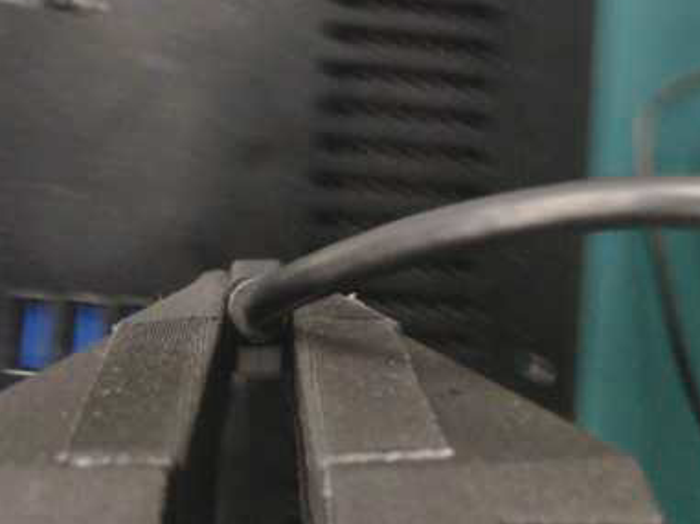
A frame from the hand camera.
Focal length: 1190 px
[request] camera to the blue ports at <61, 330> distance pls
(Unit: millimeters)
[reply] About 200 millimetres
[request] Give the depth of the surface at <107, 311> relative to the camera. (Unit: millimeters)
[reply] About 202 millimetres
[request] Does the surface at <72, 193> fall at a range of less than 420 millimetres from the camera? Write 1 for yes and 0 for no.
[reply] 1
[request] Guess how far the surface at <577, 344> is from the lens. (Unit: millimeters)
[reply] About 218 millimetres
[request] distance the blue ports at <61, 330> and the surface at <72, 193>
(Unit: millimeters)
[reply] About 23 millimetres
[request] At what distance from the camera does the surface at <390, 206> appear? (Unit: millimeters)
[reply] About 213 millimetres
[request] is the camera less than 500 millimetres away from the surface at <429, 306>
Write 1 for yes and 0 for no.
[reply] 1
